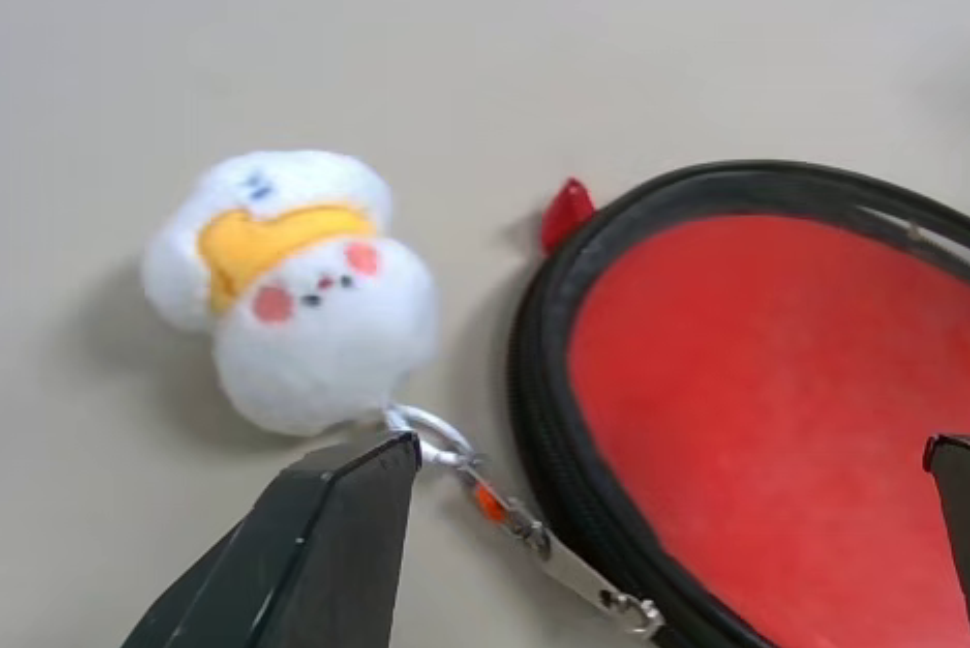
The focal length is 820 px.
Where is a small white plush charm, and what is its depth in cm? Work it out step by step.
Pixel: (280, 261)
Edges: (209, 171), (392, 396)
Apparent size = sqrt((392 - 209)^2 + (396 - 171)^2) = 290 px
True size ≈ 6.2 cm
Depth = focal length * true size / apparent size = 820 * 6.2 / 290 = 17.5 cm
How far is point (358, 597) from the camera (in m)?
0.08
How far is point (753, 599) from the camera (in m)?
0.17
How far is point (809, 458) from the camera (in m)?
0.20
